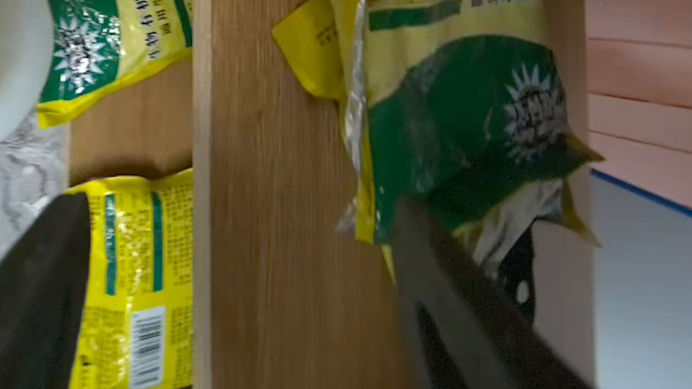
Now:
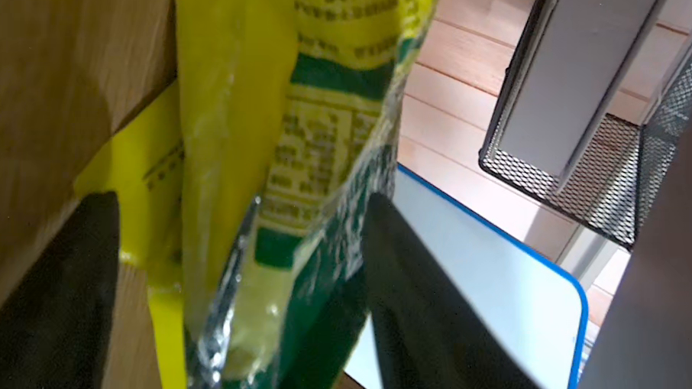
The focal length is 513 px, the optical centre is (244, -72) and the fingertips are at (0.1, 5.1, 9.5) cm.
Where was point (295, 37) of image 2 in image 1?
out of view
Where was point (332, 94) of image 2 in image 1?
out of view
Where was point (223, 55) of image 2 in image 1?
out of view
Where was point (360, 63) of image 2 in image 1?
out of view
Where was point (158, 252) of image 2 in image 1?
[335, 87]
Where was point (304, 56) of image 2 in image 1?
out of view
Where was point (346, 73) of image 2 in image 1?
out of view
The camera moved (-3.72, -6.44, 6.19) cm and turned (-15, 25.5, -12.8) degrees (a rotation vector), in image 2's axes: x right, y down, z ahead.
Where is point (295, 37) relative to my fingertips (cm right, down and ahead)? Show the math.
Match in image 1: out of view, so can't triangulate
Estimated depth ≈ 9.0 cm
Right of the camera = (x - centre x) · depth / focal length = (295 - 244) · 9.0 / 513 = 0.9 cm
Down from the camera = (y - centre y) · depth / focal length = (37 - (-72)) · 9.0 / 513 = 1.9 cm
From the fingertips = (right, down, depth) - fingertips = (0.9, 1.9, 9.0) - (0.1, 5.1, 9.5) = (0.8, -3.2, -0.5) cm
Is that point where the fingertips would close? no
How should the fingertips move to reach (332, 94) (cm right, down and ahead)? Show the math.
Match in image 1: out of view, so can't triangulate
Estimated depth ≈ 8.9 cm
Right of the camera ≈ 1.5 cm
Down from the camera ≈ 2.7 cm
From the fingertips = (right, down, depth) - fingertips = (1.5, 2.7, 8.9) - (0.1, 5.1, 9.5) = (1.4, -2.4, -0.6) cm
Is that point where the fingertips would close? no
